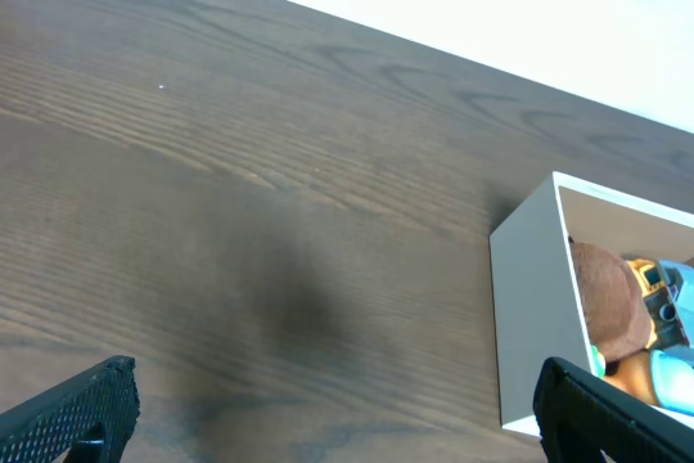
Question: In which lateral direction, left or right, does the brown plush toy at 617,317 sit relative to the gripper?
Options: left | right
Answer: right

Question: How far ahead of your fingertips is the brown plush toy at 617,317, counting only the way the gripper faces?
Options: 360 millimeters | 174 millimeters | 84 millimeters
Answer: 174 millimeters

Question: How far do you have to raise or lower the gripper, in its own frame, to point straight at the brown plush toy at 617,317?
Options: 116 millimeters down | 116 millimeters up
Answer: 116 millimeters down

